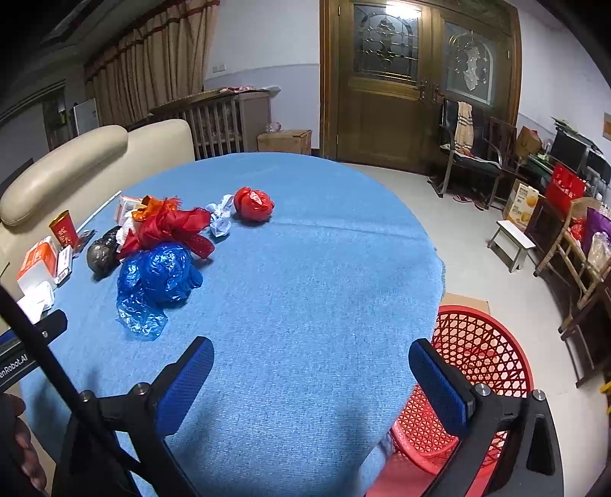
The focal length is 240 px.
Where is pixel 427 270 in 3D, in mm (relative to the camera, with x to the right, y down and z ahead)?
(147, 1, 265)

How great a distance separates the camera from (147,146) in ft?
2.18

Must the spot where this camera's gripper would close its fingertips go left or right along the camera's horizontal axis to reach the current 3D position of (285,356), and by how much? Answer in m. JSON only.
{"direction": "left", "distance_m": 0.021}

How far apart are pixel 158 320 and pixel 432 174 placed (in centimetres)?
279.2

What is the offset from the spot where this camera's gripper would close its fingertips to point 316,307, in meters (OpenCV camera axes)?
(0.006, 0.000, 0.094)

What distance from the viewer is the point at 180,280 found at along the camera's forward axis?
8.58 inches

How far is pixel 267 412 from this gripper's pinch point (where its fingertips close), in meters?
0.08

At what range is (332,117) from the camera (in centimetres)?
212.7

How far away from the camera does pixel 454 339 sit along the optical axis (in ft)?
0.96

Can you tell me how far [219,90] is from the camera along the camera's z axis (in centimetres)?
162.9

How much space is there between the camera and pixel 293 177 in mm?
479

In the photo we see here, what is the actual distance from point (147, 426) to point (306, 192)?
41.9 centimetres

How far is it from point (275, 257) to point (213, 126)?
218.4cm

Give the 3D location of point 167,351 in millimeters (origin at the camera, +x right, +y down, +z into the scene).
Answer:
(-134, 78, 184)

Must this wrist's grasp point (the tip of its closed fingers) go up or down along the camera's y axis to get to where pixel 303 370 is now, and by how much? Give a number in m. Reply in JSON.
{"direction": "down", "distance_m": 0.044}

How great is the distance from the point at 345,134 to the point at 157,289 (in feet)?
8.50

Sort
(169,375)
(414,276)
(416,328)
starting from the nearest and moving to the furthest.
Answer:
(169,375)
(416,328)
(414,276)

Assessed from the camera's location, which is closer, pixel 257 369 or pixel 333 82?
pixel 257 369

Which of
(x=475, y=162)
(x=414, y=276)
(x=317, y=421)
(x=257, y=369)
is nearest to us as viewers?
(x=317, y=421)

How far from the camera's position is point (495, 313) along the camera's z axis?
2.967ft

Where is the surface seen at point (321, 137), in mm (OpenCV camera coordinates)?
(135, -1446, 2291)

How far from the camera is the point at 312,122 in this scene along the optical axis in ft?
7.22

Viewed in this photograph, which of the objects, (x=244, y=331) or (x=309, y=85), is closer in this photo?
(x=244, y=331)

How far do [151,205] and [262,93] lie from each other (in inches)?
91.90

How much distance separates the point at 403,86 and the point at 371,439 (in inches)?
105.75

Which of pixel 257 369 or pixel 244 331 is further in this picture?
pixel 244 331

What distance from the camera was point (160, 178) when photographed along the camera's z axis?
22.13 inches
